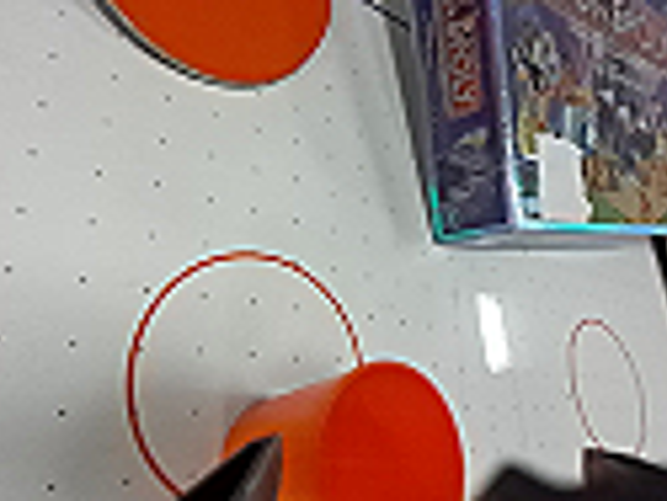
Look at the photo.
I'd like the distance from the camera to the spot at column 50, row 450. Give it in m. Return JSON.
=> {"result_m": 0.171}
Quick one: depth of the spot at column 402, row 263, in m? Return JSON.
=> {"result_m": 0.297}
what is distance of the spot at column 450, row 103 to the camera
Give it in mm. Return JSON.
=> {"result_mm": 303}
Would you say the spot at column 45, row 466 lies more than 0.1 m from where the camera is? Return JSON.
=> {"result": true}
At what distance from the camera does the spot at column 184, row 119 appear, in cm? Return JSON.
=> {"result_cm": 23.9}
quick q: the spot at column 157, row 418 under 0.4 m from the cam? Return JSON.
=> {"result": true}
